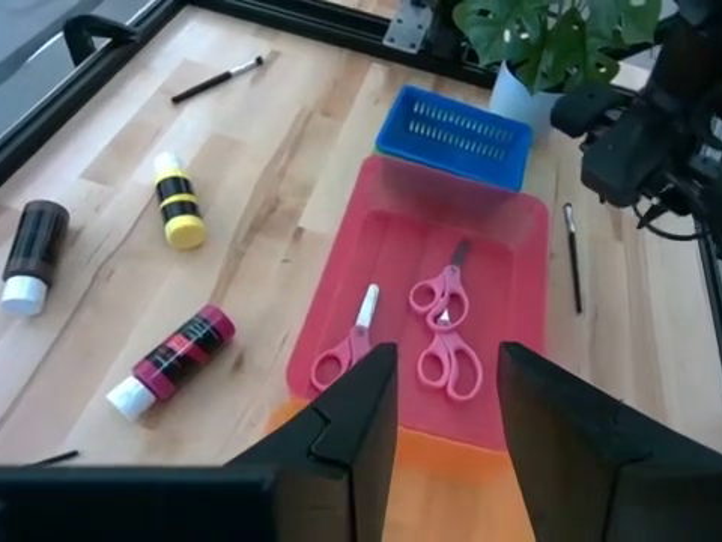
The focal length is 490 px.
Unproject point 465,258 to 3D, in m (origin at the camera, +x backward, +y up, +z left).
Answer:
(-0.499, 0.013, -0.109)

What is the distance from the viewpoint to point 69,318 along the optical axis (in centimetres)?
42.2

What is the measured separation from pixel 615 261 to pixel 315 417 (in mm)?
535

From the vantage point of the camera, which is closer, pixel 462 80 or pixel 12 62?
pixel 462 80

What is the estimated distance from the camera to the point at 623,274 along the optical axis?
20.02 inches

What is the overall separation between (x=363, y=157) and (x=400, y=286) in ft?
0.590

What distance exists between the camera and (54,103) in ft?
1.787

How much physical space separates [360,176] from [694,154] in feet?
0.938

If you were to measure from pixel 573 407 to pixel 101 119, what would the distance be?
608 mm

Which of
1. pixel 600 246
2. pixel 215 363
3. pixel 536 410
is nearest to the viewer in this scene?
pixel 536 410

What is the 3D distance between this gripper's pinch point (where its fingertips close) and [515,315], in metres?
0.380

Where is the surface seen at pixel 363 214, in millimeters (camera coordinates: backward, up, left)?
(-516, 59, -3)

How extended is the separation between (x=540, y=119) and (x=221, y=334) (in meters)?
0.420

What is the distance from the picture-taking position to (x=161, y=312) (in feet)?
1.418

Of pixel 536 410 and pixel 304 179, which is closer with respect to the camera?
pixel 536 410

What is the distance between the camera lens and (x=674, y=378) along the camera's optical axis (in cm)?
44.1

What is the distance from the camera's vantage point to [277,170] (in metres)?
0.542

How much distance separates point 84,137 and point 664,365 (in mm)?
636

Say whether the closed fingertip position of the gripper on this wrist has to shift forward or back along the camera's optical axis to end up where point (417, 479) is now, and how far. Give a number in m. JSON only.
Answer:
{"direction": "forward", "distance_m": 0.263}

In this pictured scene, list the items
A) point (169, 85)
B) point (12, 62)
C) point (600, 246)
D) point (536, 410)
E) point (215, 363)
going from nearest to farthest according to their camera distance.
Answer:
point (536, 410) < point (215, 363) < point (600, 246) < point (169, 85) < point (12, 62)

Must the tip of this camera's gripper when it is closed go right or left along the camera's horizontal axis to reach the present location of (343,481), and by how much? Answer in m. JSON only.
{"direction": "left", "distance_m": 0.022}

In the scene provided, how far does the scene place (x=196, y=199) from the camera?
507 mm

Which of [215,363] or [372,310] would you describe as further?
[372,310]

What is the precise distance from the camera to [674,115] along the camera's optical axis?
337 millimetres

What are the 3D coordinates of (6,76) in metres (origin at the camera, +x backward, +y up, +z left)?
(-1.878, 0.703, 1.271)

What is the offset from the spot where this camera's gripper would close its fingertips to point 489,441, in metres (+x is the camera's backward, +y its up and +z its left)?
(-0.282, -0.120, -0.085)

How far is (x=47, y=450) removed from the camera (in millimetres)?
363
